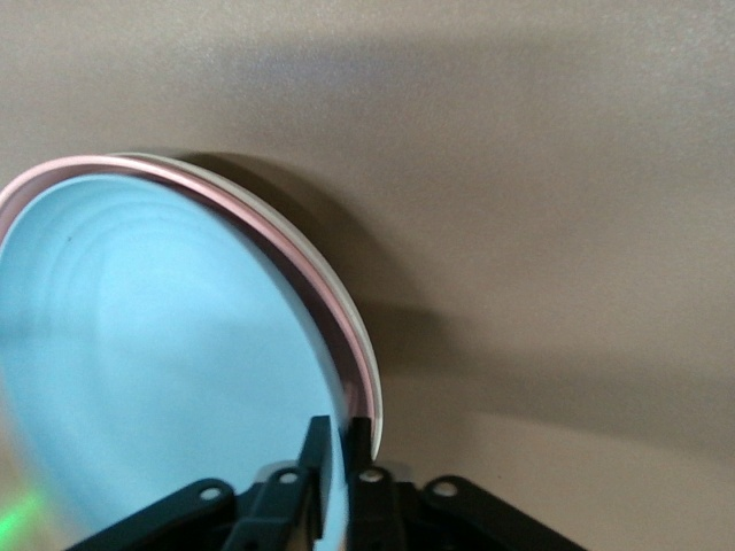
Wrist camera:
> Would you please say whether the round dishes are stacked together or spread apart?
The round dishes are stacked together.
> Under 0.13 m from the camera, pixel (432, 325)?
No
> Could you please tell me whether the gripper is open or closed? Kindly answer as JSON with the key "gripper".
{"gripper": "closed"}
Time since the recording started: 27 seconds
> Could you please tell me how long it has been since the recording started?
It has been 27 seconds since the recording started.
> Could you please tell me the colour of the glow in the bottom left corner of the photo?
Bright green
